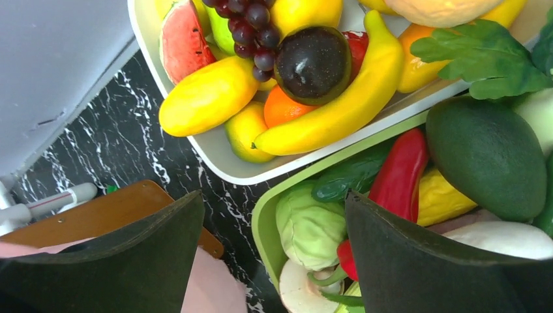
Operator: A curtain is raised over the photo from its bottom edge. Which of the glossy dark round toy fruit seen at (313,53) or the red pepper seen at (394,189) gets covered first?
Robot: The red pepper.
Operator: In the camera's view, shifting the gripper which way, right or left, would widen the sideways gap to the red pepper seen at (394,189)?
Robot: Left.
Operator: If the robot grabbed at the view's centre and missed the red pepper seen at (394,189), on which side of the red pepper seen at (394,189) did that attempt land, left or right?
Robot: Left.
